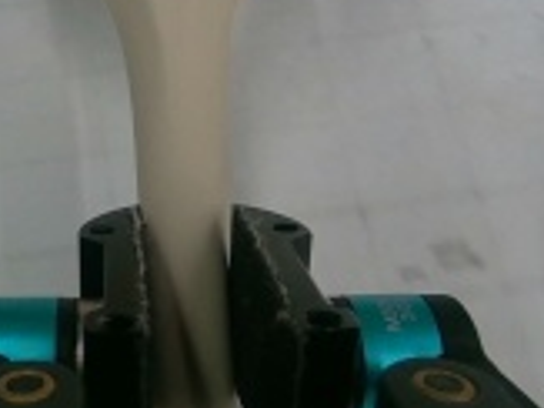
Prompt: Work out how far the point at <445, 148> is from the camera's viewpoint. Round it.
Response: 16 cm

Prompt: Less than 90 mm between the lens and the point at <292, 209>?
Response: No

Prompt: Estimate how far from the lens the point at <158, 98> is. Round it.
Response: 10 cm

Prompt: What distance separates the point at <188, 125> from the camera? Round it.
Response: 10 cm

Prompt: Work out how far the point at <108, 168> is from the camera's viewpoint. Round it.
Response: 14 cm

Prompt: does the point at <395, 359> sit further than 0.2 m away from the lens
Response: No

